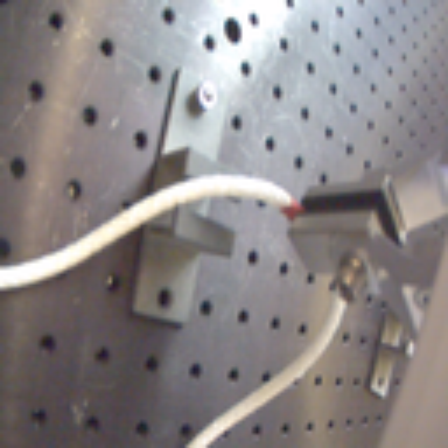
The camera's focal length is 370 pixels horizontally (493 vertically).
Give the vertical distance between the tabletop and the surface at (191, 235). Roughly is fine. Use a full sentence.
The surface at (191, 235) is 1 inch above the tabletop.
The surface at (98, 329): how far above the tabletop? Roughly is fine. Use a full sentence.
Relative to the tabletop, the height of the surface at (98, 329) is 0 inches.
